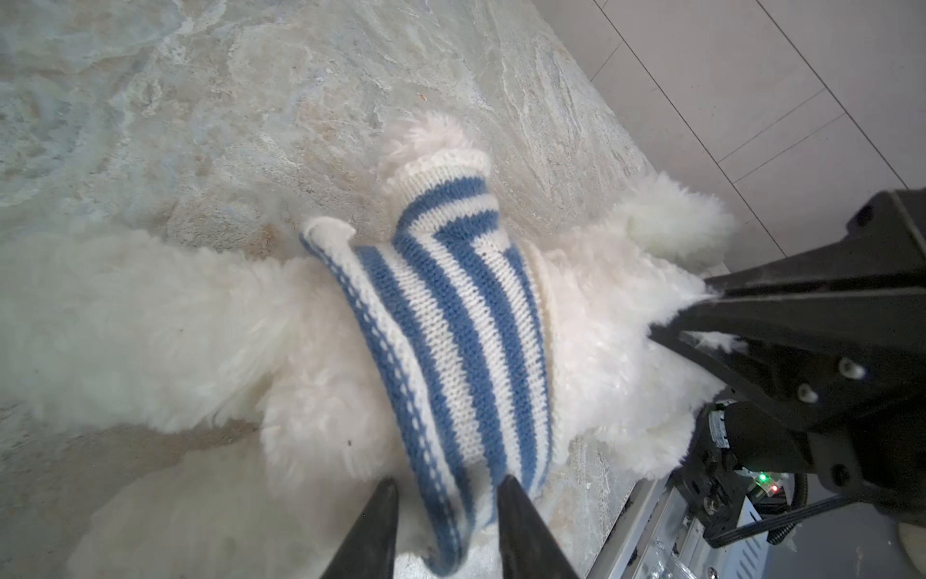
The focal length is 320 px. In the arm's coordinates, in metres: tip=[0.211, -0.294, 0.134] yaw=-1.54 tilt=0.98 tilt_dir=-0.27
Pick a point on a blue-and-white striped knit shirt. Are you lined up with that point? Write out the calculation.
Blue-and-white striped knit shirt: at (442, 290)
Spot straight below the gripper: (444, 495)
Offset right in the image ≈ -0.010 m
Offset up in the image ≈ 0.049 m
Image right, in the arm's axes = (cos(yaw), sin(yaw)) = (cos(-1.54), sin(-1.54)) = (0.031, -1.000)
Image up, in the arm's axes = (-sin(yaw), cos(yaw)) = (1.000, 0.031)
Move = offset right × image right + offset up × image up = -0.010 × (0.031, -1.000) + 0.049 × (1.000, 0.031) = (0.049, 0.012) m
Goal = tip + move = (0.211, -0.294) + (0.049, 0.012) = (0.260, -0.282) m
Distance to move = √(0.049² + 0.012²) = 0.050 m
Lined up (within 0.02 m)? 0.050 ≥ 0.02, so no
